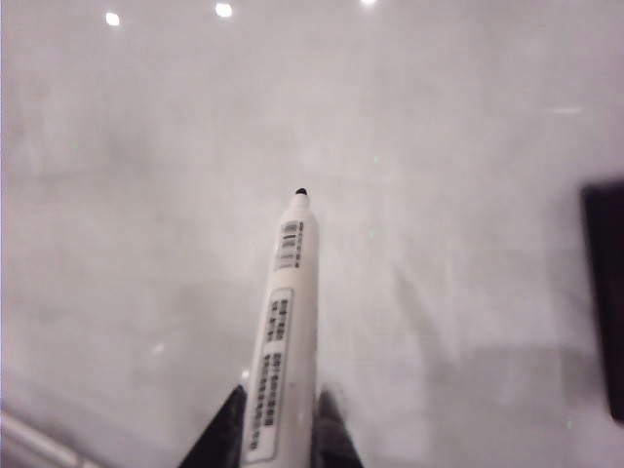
1. How far is the marker at (291, 312) away from the spot at pixel (291, 405), in cm? Answer in a sentence.
The straight-line distance between the marker at (291, 312) and the spot at pixel (291, 405) is 2.7 cm.
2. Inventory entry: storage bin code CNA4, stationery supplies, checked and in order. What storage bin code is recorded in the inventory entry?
CNA4
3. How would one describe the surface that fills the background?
Pale greyish-white, smooth and reflective
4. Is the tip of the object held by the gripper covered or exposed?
Exposed
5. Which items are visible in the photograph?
A white marker, dark gripper fingers and a dark object at the right edge
